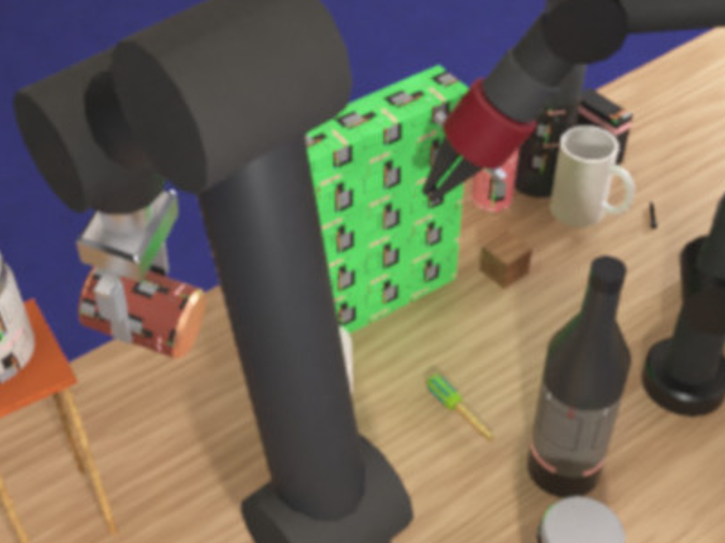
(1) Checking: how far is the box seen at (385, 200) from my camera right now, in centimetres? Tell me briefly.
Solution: That's 113.7cm.
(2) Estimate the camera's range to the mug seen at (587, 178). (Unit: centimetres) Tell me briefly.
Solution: That's 131.6cm.
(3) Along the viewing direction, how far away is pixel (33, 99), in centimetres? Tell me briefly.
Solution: Roughly 75.3cm.
